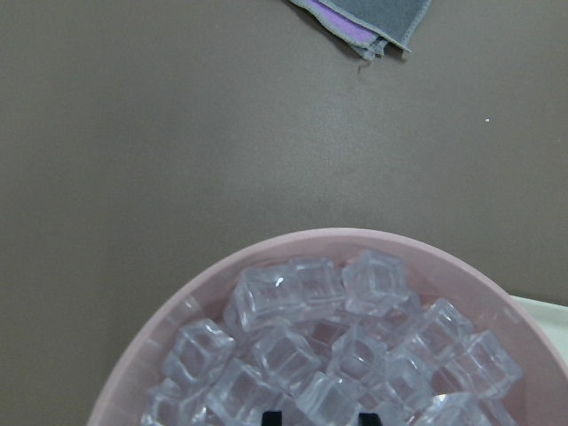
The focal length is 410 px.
gripper aperture needed for the ice at pixel <285, 357>?
Answer:
2.5 centimetres
What is the distance between the camera and the ice at pixel <285, 357>?
Answer:
19.6 centimetres
